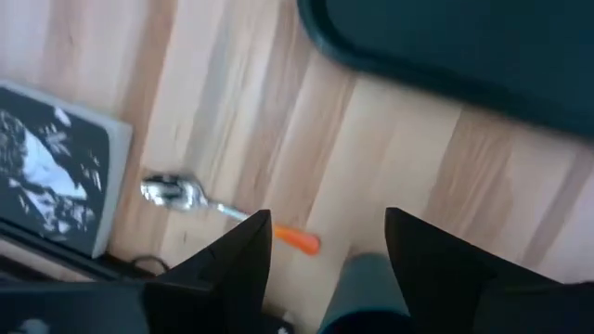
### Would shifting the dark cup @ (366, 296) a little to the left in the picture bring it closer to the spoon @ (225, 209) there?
Yes.

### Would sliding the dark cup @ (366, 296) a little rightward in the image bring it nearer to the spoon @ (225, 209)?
No.

